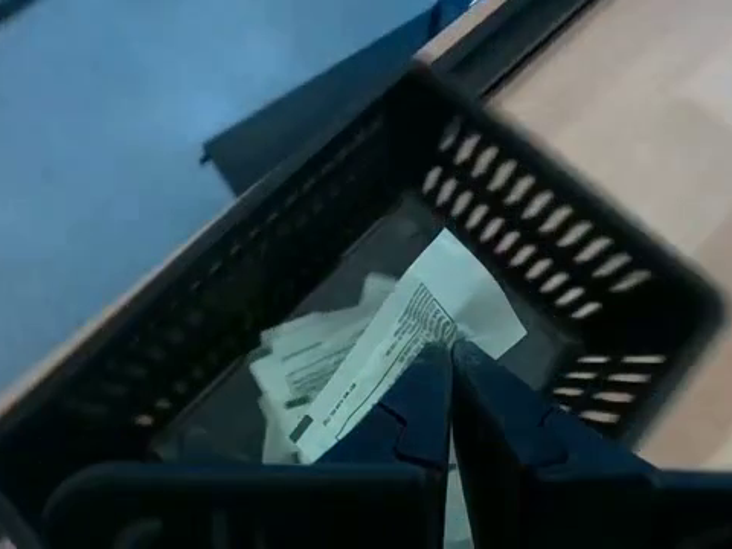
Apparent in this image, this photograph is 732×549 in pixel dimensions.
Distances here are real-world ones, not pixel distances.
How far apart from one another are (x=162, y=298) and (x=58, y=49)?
4.661 feet

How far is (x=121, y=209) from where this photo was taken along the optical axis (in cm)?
109.4

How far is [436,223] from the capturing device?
0.181m

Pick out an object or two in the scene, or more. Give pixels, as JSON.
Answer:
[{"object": "sachet", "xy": [432, 339]}]

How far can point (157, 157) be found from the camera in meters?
1.131

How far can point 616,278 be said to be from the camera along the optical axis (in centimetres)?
14.1

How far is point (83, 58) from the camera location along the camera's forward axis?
4.007ft

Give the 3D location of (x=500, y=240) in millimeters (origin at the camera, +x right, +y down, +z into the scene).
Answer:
(46, -12, 166)

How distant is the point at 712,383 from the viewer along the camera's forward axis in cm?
16.8

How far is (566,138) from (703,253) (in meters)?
0.069

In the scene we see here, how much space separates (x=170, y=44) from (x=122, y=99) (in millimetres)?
183

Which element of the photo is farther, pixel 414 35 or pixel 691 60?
pixel 414 35

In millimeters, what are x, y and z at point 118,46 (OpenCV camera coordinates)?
(-605, -558, 1230)

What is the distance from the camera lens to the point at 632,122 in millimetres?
197

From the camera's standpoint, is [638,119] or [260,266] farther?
[638,119]

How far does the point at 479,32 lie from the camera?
18.7 cm

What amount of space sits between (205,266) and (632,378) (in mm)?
117

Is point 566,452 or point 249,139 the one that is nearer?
point 566,452
